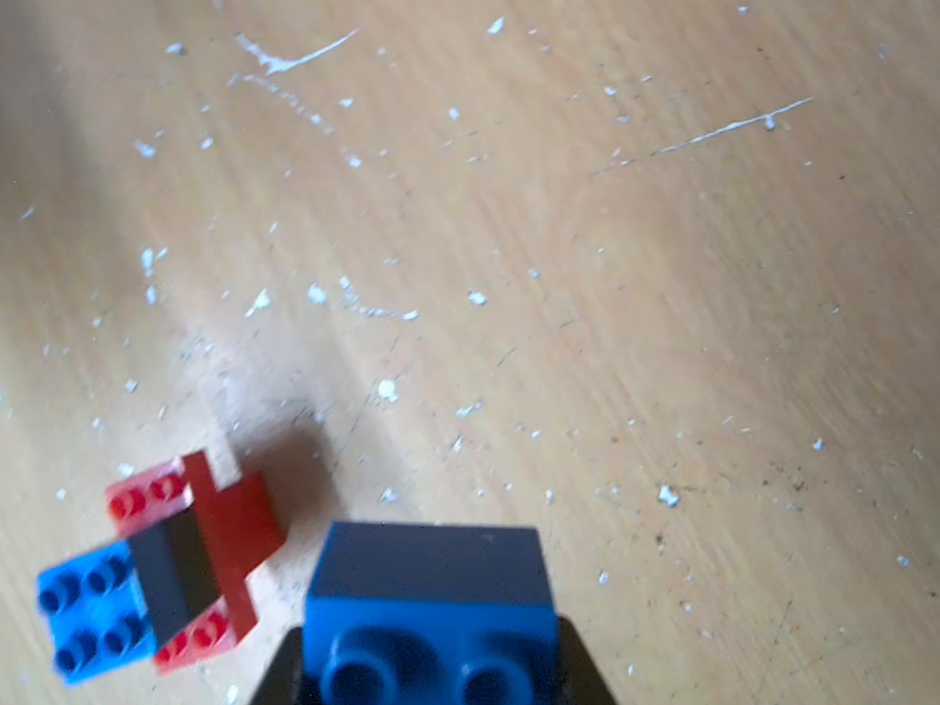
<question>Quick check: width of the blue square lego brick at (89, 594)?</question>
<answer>30 millimetres</answer>
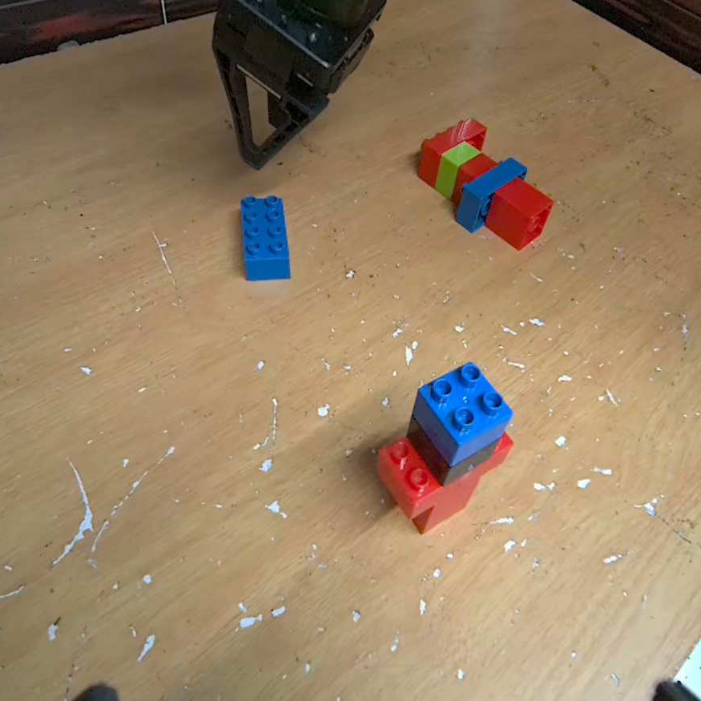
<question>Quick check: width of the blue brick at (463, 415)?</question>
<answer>35 millimetres</answer>
